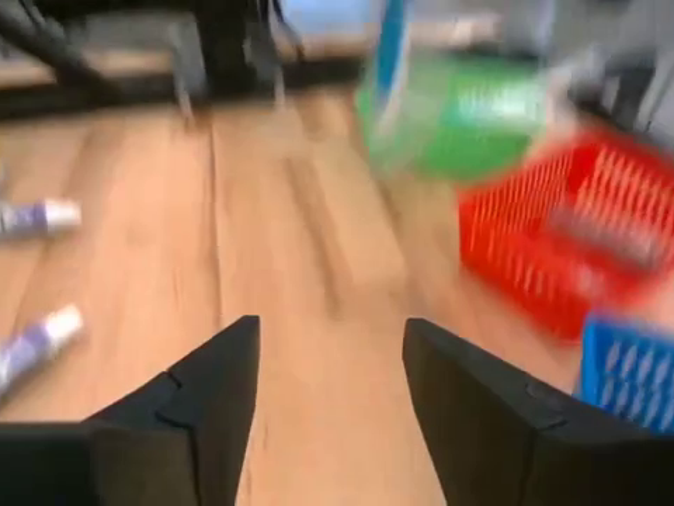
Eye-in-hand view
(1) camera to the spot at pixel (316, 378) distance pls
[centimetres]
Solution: Around 26.6 centimetres.
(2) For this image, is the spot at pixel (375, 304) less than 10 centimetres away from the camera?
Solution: No.
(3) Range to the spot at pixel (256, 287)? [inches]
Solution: Around 12.4 inches.
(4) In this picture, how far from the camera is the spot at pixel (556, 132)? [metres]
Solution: Around 0.474 metres.
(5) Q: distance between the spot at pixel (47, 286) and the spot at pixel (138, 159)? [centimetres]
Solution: Around 16.6 centimetres.
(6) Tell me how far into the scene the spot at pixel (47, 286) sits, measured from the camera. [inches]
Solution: Around 12.2 inches.
